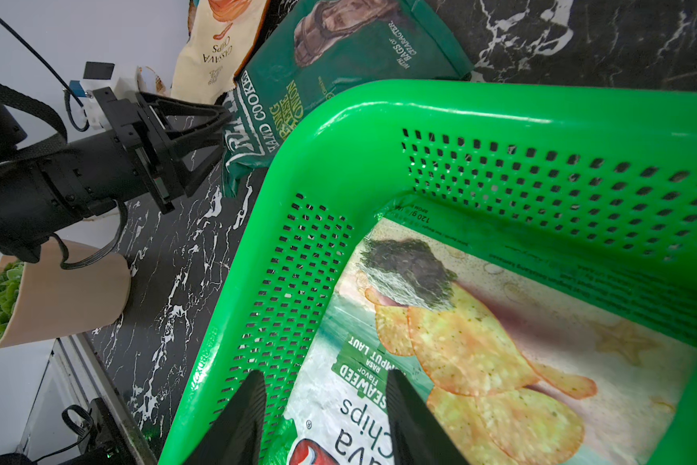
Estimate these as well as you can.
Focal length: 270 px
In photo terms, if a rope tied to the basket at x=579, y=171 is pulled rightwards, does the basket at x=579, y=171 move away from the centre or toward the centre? away from the centre
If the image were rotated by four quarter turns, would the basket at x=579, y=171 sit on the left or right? right
